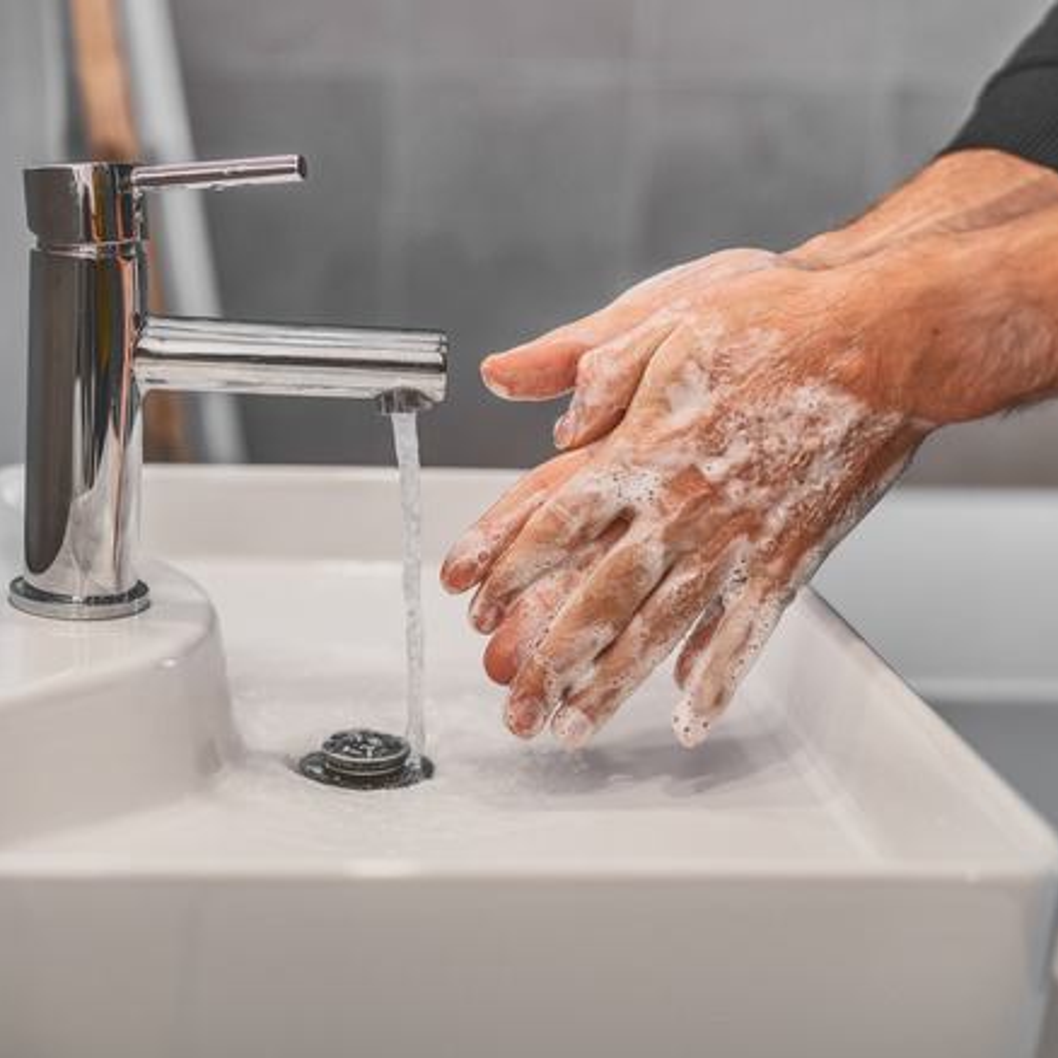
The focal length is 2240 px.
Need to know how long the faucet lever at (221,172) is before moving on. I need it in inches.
2.3

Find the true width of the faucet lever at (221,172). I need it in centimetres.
0.9

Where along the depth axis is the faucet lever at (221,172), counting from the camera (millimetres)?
751

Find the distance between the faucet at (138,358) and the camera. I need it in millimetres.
777

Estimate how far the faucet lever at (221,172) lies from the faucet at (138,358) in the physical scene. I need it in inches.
2.8

